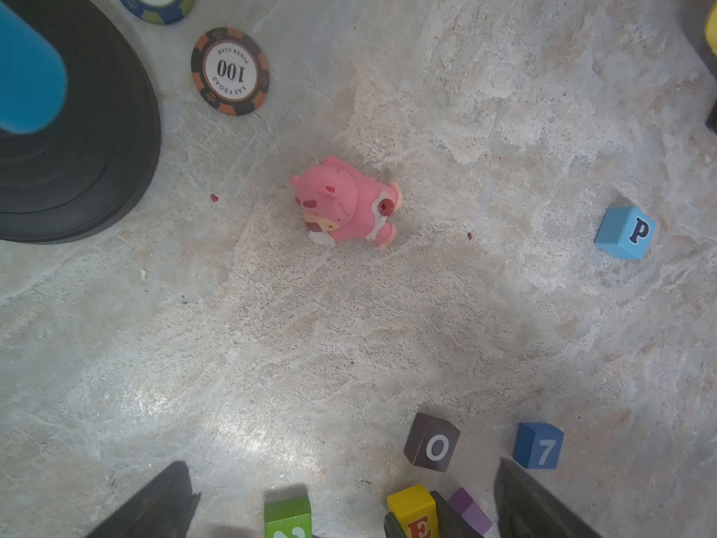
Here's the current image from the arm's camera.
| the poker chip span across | 3.9 cm |
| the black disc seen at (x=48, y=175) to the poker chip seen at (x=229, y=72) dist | 9.6 cm |
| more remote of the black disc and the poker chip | The poker chip |
